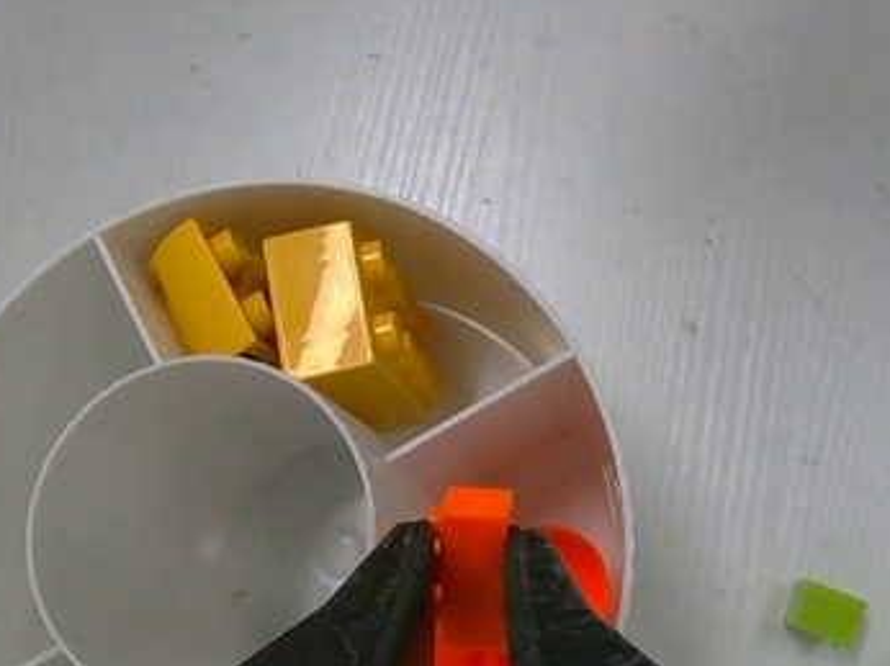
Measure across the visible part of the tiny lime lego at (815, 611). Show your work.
True size ≈ 1.9 cm
Opposite edges: (790, 602), (862, 628)
Size in the image = √((862 - 790)² + (628 - 602)²) = 77 px
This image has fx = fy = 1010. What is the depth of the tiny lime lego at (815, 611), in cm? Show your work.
Distance from the camera = focal length · true size / size in the image = 1010 · 1.9 / 77 = 24.9 cm
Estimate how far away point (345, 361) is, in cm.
19.6
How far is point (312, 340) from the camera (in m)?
0.20
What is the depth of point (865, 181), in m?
0.28
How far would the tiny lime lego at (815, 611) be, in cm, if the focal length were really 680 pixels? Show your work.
Distance from the camera = focal length · true size / size in the image = 680 · 1.9 / 77 = 16.8 cm
